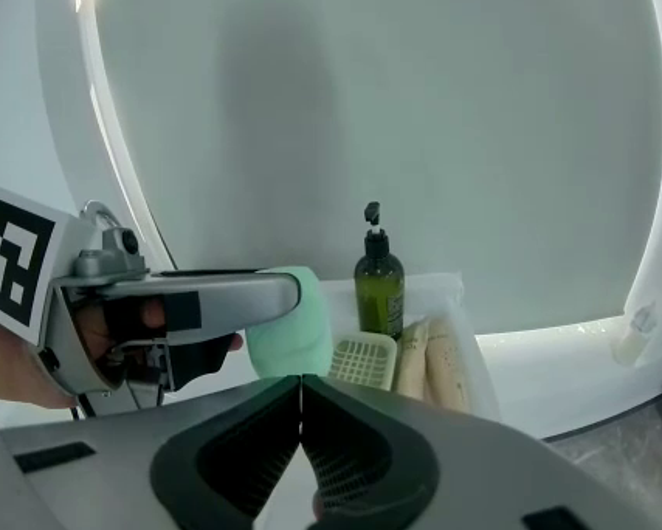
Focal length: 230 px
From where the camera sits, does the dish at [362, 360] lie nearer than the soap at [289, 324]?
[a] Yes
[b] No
[b]
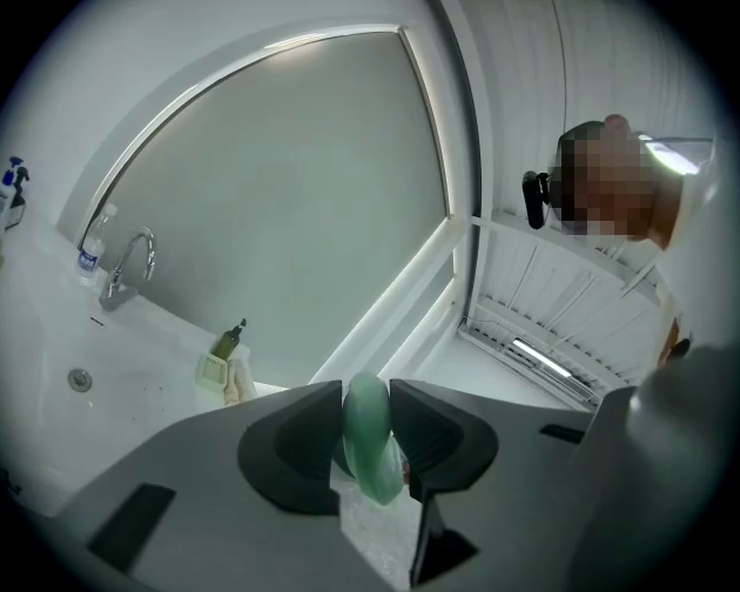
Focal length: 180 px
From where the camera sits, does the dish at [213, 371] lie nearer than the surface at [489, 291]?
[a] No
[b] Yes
[b]
